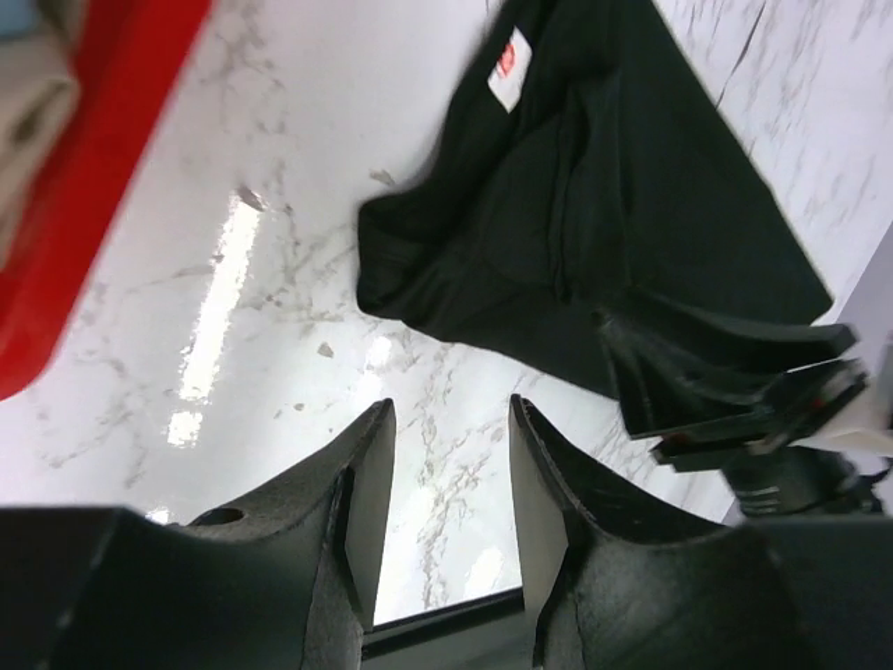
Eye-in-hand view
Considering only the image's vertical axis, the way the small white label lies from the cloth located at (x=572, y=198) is up.
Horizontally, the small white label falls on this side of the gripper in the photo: right
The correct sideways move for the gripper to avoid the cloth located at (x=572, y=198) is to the left.
